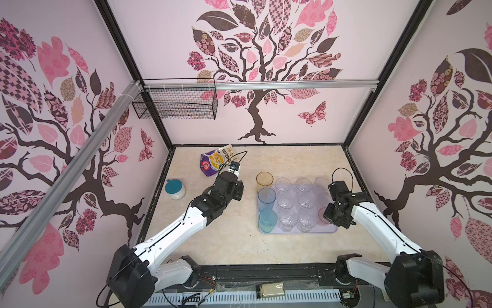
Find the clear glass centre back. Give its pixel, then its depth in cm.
(307, 221), 89.3 cm
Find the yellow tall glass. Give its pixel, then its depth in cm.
(265, 180), 90.5 cm
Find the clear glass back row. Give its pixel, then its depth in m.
(306, 201), 0.902 m
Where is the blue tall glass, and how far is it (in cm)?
(265, 200), 81.8 cm
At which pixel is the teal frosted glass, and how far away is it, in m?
(267, 218), 0.888 m
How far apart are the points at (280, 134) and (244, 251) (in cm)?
74.6
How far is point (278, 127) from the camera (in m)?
1.197
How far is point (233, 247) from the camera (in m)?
0.839
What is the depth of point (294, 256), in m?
0.814
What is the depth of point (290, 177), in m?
1.078
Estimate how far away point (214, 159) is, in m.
1.146
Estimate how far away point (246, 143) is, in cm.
125.1
